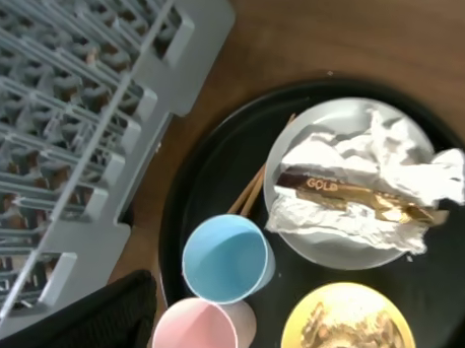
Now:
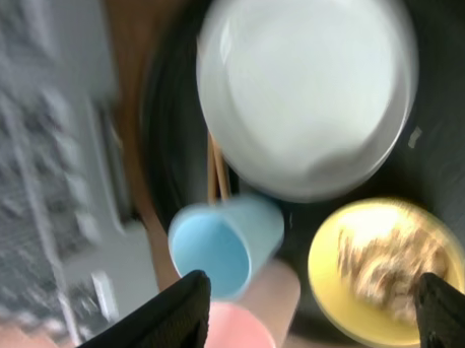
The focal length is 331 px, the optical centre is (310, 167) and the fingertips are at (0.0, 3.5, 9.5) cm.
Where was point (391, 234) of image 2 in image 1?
[360, 324]
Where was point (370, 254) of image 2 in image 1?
[335, 334]
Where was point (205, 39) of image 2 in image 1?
[303, 117]
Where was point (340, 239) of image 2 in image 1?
[315, 310]
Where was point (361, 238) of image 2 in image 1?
[333, 318]
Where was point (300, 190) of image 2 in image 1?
[306, 253]
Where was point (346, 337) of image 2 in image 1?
out of view
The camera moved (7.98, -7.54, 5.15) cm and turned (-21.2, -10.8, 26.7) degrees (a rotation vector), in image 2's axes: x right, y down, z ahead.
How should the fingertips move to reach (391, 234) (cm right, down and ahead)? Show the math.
In image 1: (360, 324)
Lens distortion: small
Corrected for the turn = (360, 324) rotated by (21.2, 10.8, -26.7) degrees = (455, 149)
Disparity in y = 149 - 234 = -85 px
Pixels from centre = 149 - 167 = -18 px
Depth = (focal length * move down - pixels from centre * move ahead) / disparity = (331 * (-7.54) - (-18) * 5.15) / (-85) = (-2495.74 - (-92.7)) / (-85) = -2403.04 / (-85) = 28.3 cm
Right of the camera = (x - centre x) * depth / focal length = (391 - 310) * 28.3 / 331 = 6.9 cm
Down from the camera = (y - centre y) * depth / focal length = (234 - 167) * 28.3 / 331 = 5.7 cm
Offset = (right, down, depth) - fingertips = (6.9, 5.7, 28.3) - (0.0, 3.5, 9.5) = (6.9, 2.2, 18.8) cm
Would the fingertips close on that exact spot? no
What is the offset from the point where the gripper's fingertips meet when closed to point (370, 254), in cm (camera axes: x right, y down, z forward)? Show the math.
In image 1: (335, 334)
Lens distortion: small
Corrected for the turn = (335, 334) rotated by (21.2, 10.8, -26.7) degrees = (435, 167)
Disparity in y = 167 - 254 = -87 px
Pixels from centre = 167 - 167 = 0 px
Depth = (focal length * move down - pixels from centre * move ahead) / disparity = (331 * (-7.54) - 0 * 5.15) / (-87) = (-2495.74 - 0) / (-87) = -2495.74 / (-87) = 28.7 cm
Right of the camera = (x - centre x) * depth / focal length = (370 - 310) * 28.7 / 331 = 5.2 cm
Down from the camera = (y - centre y) * depth / focal length = (254 - 167) * 28.7 / 331 = 7.5 cm
Offset = (right, down, depth) - fingertips = (5.2, 7.5, 28.7) - (0.0, 3.5, 9.5) = (5.2, 4.0, 19.2) cm
Would the fingertips close on that exact spot? no
